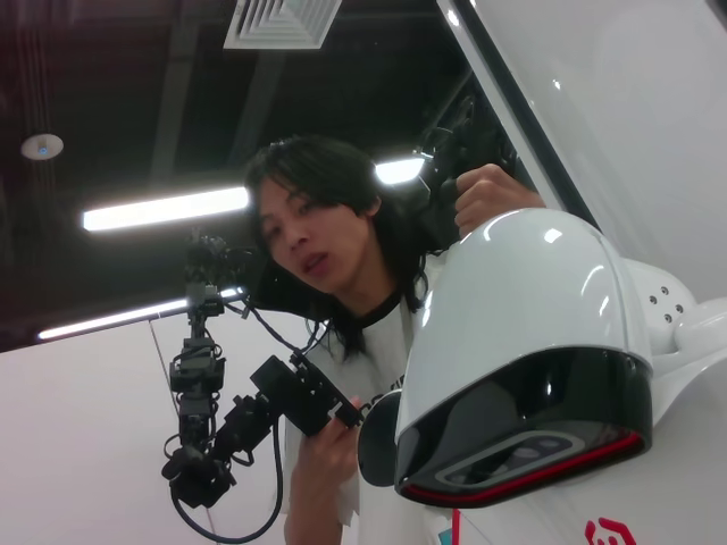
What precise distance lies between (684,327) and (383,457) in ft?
0.969

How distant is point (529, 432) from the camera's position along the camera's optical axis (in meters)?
0.252

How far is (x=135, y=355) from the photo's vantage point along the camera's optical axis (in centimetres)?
148.5

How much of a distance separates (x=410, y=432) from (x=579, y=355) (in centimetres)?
10.7

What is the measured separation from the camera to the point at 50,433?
4.446 ft

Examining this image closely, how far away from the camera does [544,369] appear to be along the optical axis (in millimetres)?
249

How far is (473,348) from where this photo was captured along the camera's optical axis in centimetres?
28.7

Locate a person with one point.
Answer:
[342,295]

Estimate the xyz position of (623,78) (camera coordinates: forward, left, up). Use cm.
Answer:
(47.9, -18.3, 13.5)

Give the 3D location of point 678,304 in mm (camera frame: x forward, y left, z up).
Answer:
(315, -145, -14)

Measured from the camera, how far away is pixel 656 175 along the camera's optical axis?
1.507 ft

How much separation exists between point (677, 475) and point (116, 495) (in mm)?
1247

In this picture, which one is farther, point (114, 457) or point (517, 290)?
point (114, 457)

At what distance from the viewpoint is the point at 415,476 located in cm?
31.4

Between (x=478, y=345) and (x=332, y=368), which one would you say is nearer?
(x=478, y=345)

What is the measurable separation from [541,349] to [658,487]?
7.7 cm

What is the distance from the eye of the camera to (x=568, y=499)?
0.306 m

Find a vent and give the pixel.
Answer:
(278, 21)

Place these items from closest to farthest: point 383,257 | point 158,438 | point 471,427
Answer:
point 471,427, point 383,257, point 158,438
